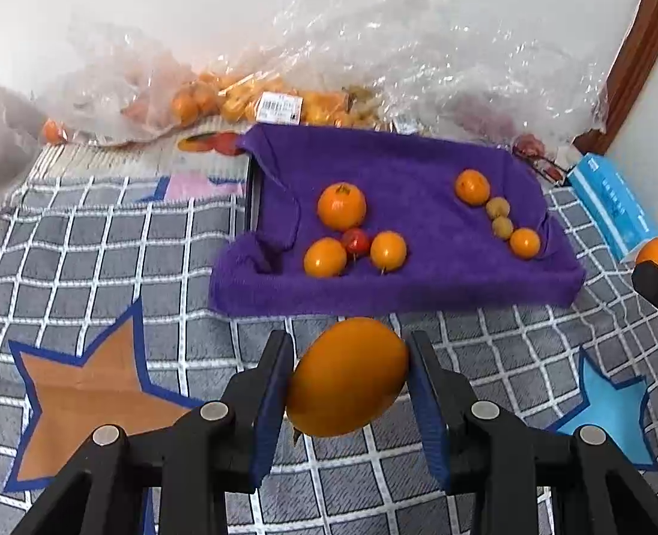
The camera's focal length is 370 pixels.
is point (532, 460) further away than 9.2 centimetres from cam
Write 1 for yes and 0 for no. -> 0
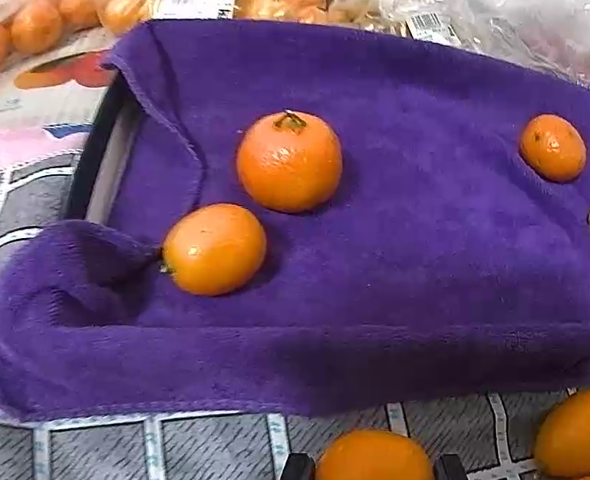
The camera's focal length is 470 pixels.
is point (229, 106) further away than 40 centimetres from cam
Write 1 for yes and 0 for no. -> 0
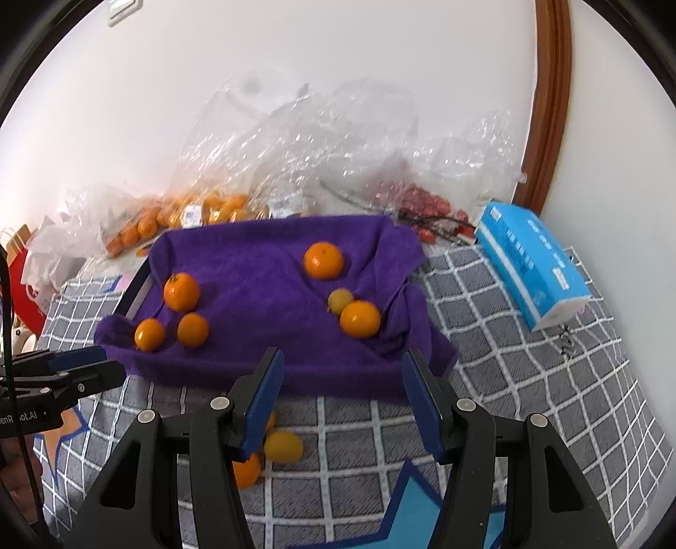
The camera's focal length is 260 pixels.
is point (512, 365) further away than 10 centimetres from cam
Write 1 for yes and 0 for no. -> 1
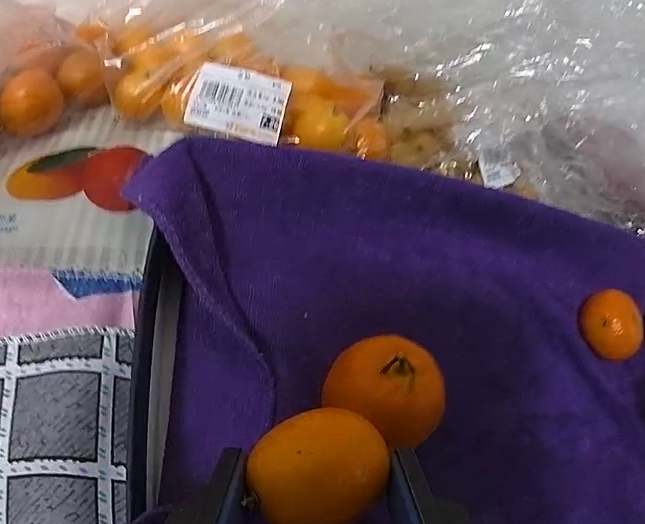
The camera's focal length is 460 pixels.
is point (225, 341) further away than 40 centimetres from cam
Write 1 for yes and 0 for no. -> 0
